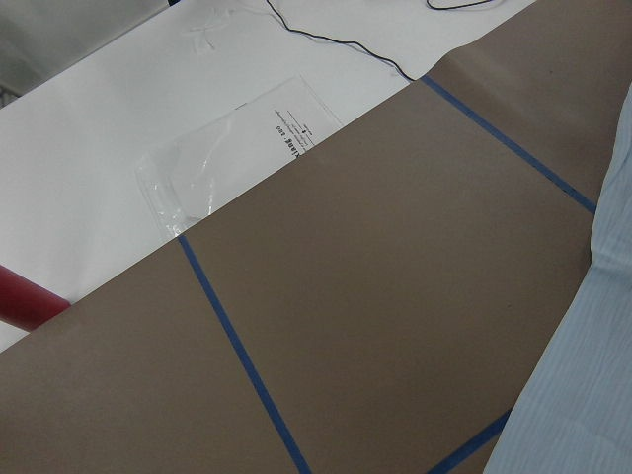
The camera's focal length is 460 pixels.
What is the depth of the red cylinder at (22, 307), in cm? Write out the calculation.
Physical size ≈ 6.2 cm
Endpoints: (13, 325), (35, 284)
Apparent size = sqrt((35 - 13)^2 + (325 - 284)^2) = 47 px
Distance from the camera = focal length * physical size / apparent size = 460 * 6.2 / 47 = 60.7 cm
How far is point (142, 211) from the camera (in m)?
0.779
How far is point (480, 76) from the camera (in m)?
0.623
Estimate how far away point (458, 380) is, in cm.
44.8
